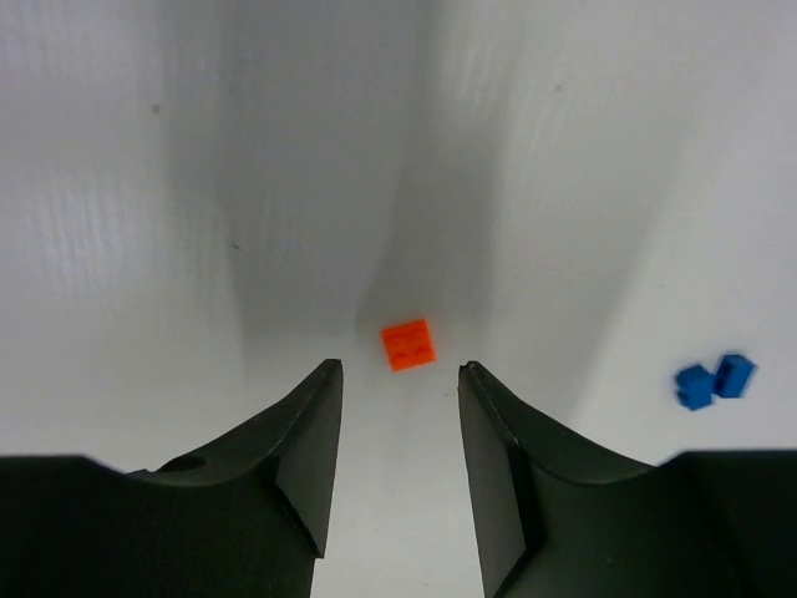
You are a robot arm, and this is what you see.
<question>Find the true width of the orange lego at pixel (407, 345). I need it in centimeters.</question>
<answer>1.6</answer>
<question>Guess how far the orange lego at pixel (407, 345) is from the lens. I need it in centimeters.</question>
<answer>16.8</answer>
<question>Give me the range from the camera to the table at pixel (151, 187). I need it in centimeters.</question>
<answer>13.6</answer>
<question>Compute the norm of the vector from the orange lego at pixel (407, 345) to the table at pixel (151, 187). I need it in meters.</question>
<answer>0.091</answer>
